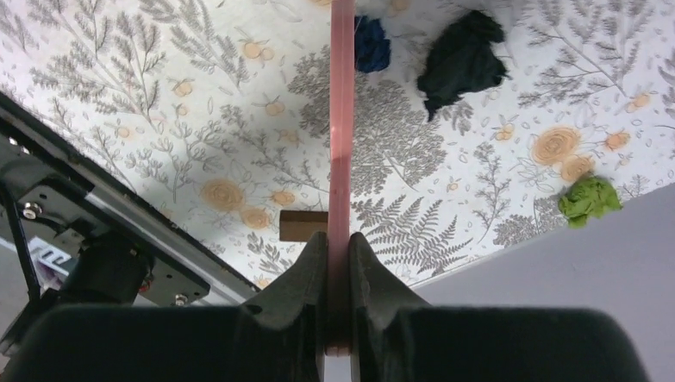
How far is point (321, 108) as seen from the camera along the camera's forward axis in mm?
295

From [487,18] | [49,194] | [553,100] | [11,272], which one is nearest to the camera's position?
[487,18]

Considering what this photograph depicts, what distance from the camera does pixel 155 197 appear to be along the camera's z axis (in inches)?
13.72

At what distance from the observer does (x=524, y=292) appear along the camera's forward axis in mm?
448

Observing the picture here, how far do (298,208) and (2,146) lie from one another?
25.0 centimetres

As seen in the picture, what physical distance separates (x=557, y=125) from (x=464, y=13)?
0.441 ft

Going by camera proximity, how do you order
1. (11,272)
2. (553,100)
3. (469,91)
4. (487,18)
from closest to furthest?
(487,18) → (469,91) → (553,100) → (11,272)

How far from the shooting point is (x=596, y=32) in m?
0.264

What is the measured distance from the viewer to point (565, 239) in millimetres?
454

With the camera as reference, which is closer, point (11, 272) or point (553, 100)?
point (553, 100)

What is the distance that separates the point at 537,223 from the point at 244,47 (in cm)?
33.4

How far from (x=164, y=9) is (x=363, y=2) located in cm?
13.1

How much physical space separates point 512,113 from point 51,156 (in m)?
0.391

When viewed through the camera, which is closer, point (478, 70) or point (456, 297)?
point (478, 70)

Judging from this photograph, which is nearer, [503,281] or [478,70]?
[478,70]

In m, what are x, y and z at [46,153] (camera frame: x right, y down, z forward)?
(-0.249, -0.032, 0.317)

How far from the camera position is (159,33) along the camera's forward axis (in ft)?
0.834

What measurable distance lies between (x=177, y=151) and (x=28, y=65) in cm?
11.3

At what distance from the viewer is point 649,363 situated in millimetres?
342

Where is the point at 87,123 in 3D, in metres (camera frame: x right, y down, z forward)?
(-0.199, -0.053, 0.296)

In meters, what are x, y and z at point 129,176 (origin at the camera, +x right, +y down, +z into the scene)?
(-0.185, -0.013, 0.331)

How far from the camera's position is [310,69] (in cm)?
27.5

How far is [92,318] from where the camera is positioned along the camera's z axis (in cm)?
3.4
